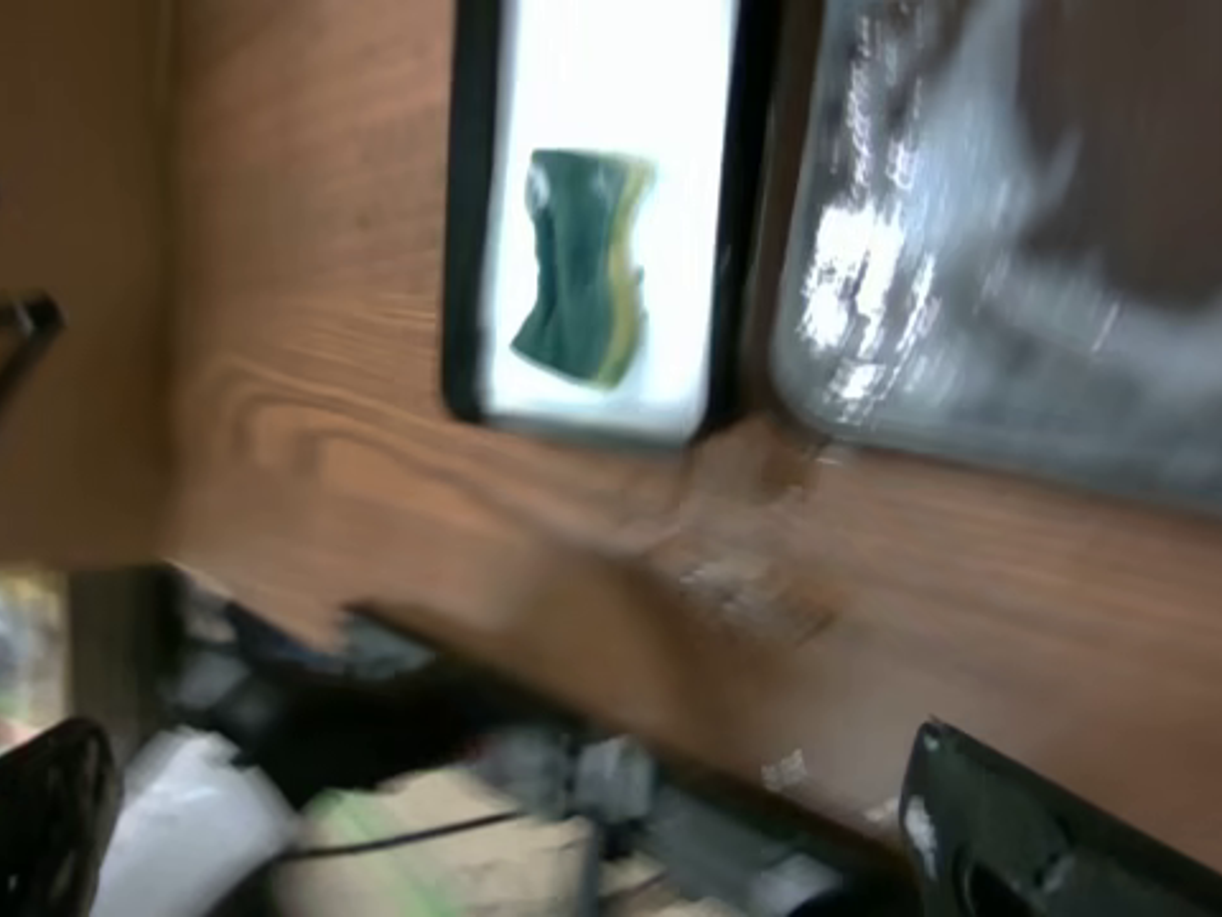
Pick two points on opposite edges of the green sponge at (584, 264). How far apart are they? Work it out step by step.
Actual span ≈ 11.7 cm
Edges: (573, 377), (595, 154)
Span in pixels = √((595 - 573)² + (377 - 154)²) = 224 px
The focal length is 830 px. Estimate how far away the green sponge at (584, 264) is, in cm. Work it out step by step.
Depth = focal length × actual span / span in pixels = 830 × 11.7 / 224 = 43.4 cm
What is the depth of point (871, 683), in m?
0.34
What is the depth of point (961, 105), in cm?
30.6
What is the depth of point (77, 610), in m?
0.92
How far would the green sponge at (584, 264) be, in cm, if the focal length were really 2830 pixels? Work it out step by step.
Depth = focal length × actual span / span in pixels = 2830 × 11.7 / 224 = 147.8 cm
